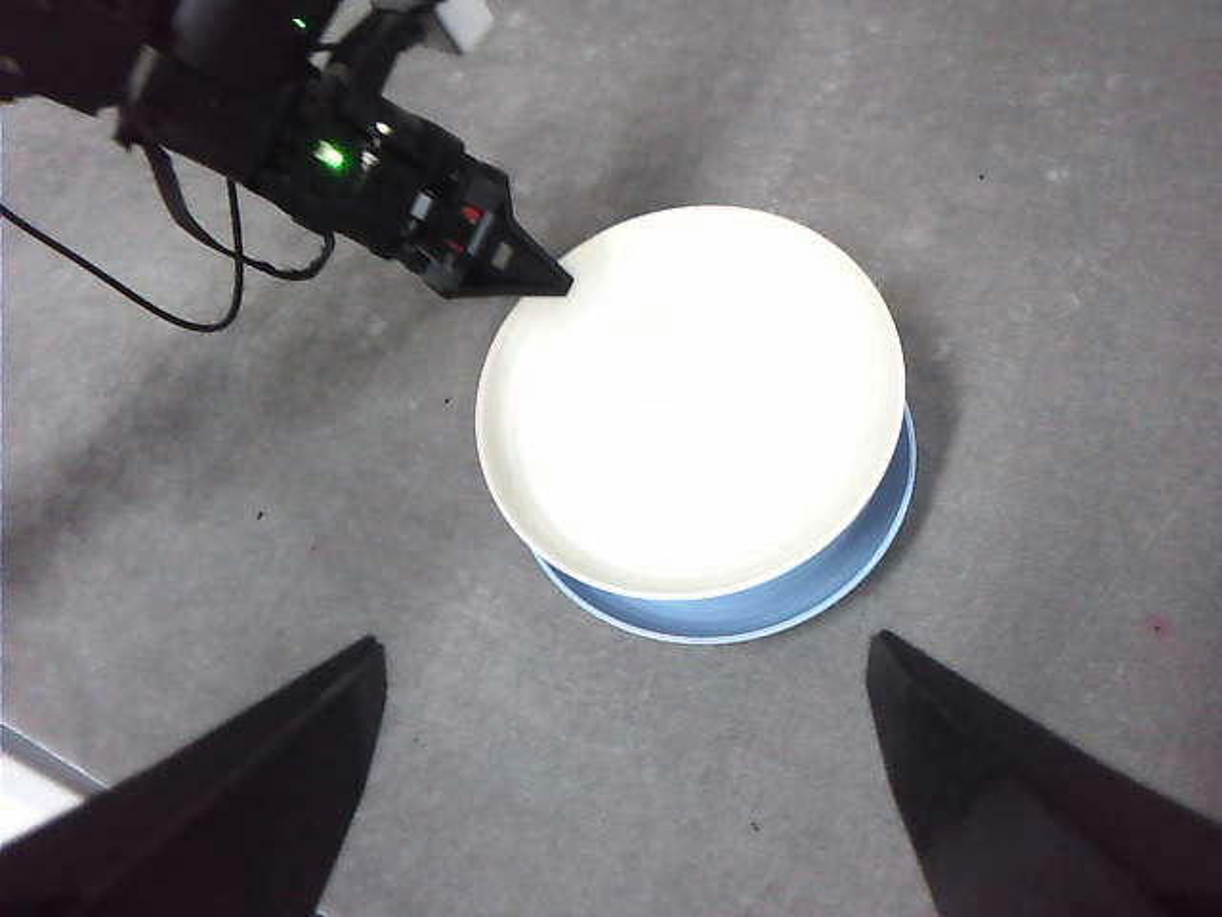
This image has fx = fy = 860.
The blue plate located at (841, 554) sits 0.39 m from the camera.
Width-wise, the white plate located at (692, 394) comes in at 0.20 m.
The vector from the white plate located at (692, 394) to the blue plate located at (841, 554) has a length of 0.10 m.
